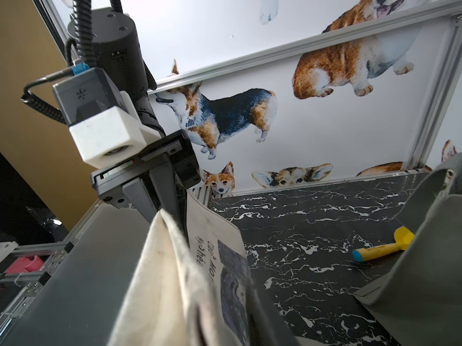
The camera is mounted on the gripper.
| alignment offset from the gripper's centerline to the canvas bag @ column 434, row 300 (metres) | right: 0.319, down: 0.189 |
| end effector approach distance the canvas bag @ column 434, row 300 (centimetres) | 11.6 |
